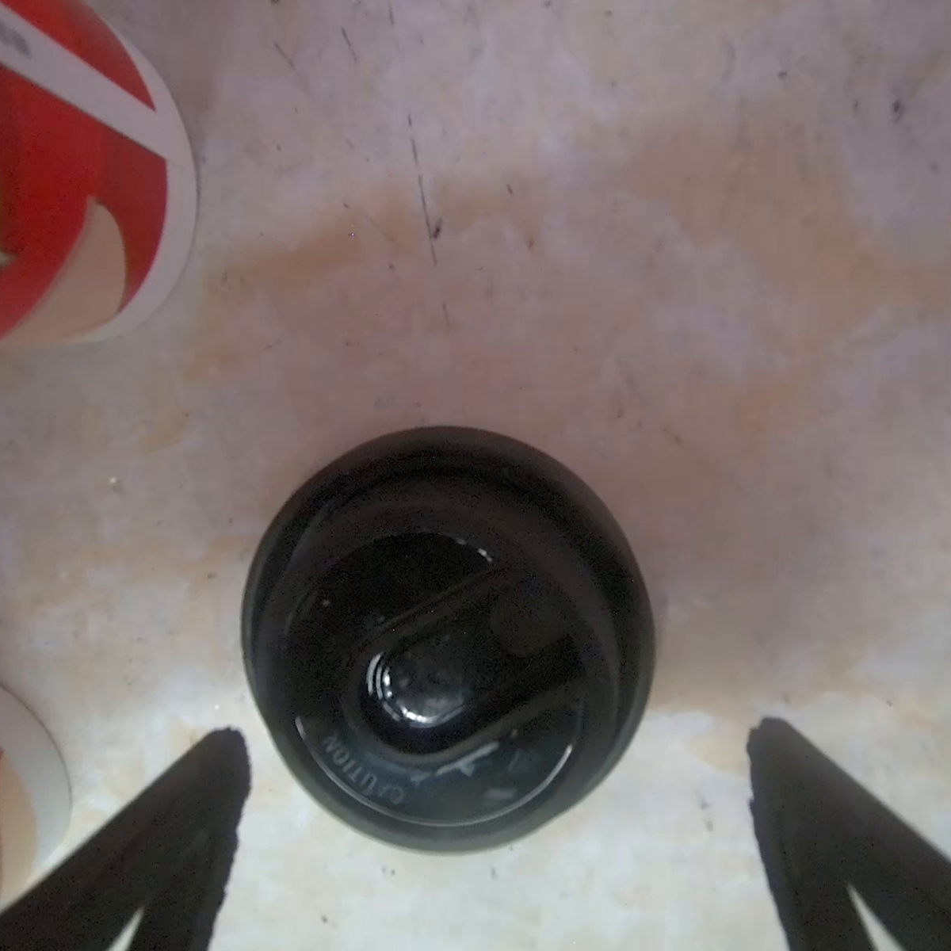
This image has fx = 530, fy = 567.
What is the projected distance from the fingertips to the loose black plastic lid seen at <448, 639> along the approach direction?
The approach depth from the fingertips to the loose black plastic lid seen at <448, 639> is about 18 mm.
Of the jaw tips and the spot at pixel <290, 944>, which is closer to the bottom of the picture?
The spot at pixel <290, 944> is nearer the bottom of the picture than the jaw tips.
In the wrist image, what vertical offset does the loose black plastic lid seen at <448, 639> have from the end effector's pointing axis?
In the wrist camera image, the vertical offset of the loose black plastic lid seen at <448, 639> from the gripper's pointing line is 12 mm up.
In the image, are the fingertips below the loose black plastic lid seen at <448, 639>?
Yes.
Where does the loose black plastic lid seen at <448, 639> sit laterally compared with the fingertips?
Relative to the jaws, the side-to-side position of the loose black plastic lid seen at <448, 639> is 10 mm left.
